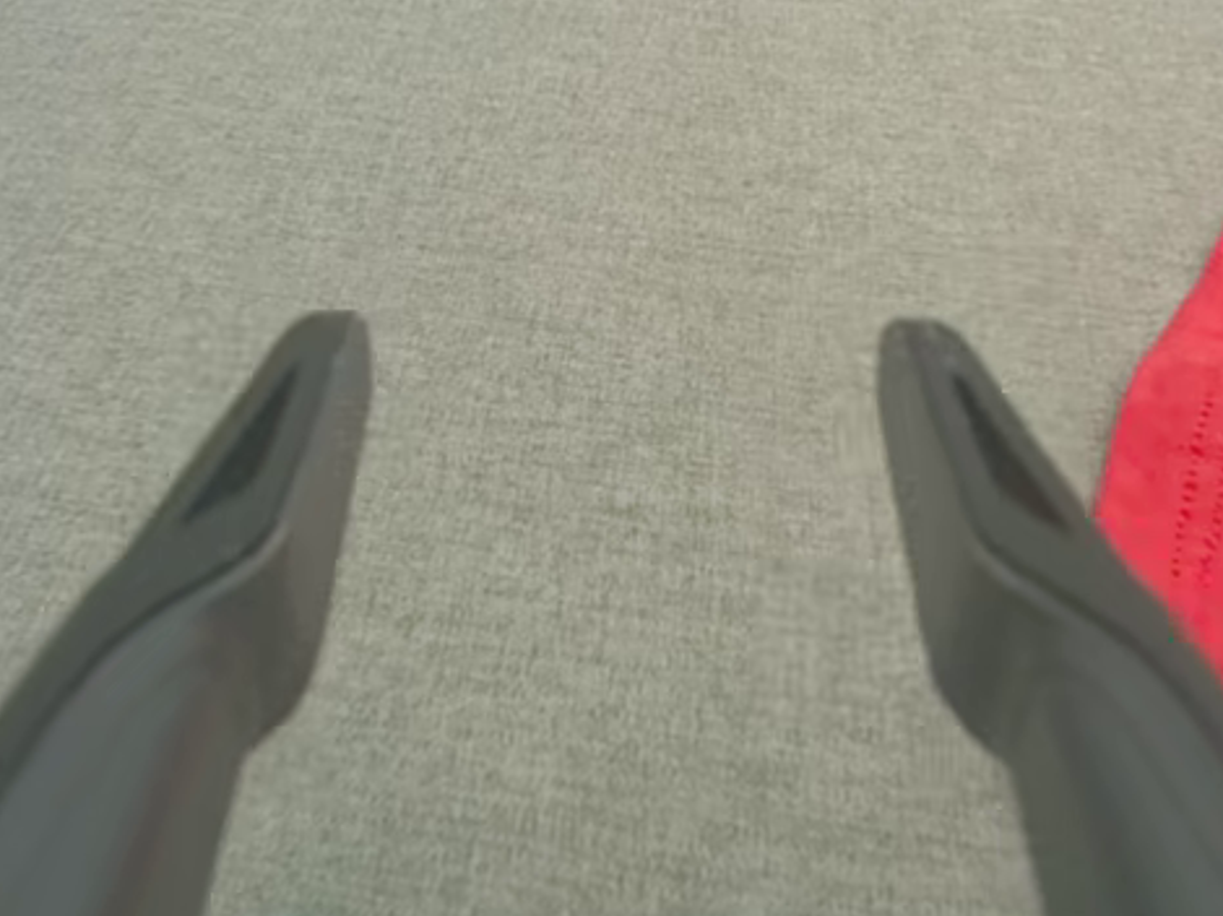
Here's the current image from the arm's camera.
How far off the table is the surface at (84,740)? Its height is 9.8 centimetres.
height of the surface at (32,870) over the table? Its height is 9.9 centimetres.
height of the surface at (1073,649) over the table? Its height is 9.8 centimetres.
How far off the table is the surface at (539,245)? Its height is 0.0 centimetres.
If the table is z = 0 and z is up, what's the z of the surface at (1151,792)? It's 9.9 centimetres up.
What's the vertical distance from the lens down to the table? It's 16.3 centimetres up.
